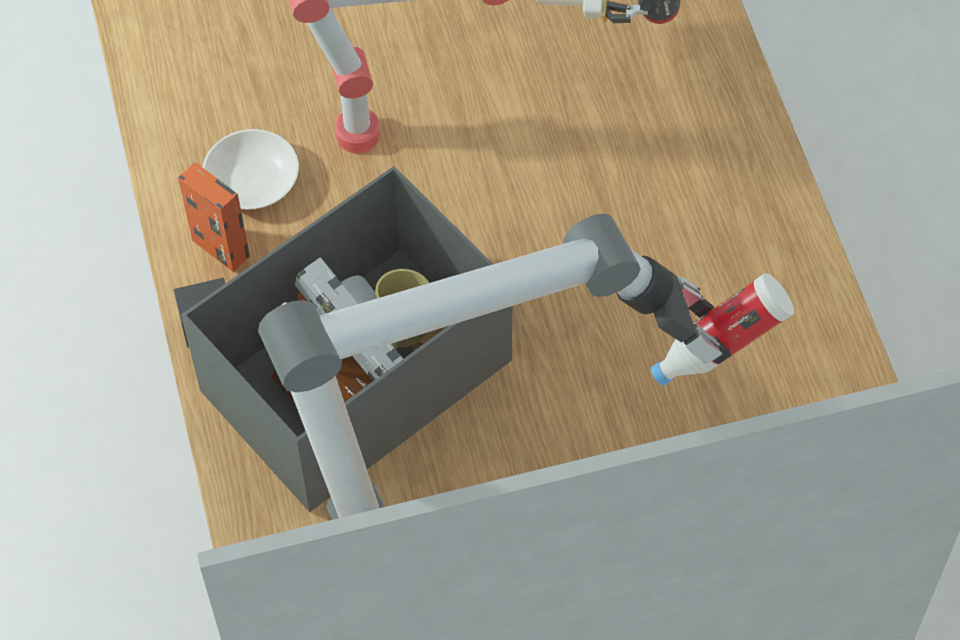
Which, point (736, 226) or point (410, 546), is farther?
point (736, 226)

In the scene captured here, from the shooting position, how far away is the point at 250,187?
11.188ft

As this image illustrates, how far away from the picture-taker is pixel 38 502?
152.45 inches

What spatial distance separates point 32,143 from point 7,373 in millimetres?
507

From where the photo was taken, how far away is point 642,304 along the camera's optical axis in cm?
280.4

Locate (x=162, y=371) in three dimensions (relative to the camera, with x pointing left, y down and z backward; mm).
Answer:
(576, 93, -4003)

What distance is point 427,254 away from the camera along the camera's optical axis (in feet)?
10.700

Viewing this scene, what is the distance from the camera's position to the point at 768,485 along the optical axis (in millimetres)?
2831

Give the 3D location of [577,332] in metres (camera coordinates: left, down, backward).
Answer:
(-0.145, 0.019, -3.278)

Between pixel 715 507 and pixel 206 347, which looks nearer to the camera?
pixel 715 507

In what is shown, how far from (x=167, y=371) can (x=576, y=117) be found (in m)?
0.982

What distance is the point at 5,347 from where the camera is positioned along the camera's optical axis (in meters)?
4.031

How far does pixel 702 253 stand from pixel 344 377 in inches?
23.85

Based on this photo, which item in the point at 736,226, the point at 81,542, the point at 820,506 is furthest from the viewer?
the point at 81,542

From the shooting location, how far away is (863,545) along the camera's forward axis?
10.154 ft

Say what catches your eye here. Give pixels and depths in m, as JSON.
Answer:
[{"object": "bottle", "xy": [731, 326], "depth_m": 2.890}, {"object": "bowl", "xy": [254, 166], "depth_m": 3.430}]

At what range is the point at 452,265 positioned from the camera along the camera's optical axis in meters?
3.203

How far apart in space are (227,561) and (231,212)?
0.759 meters
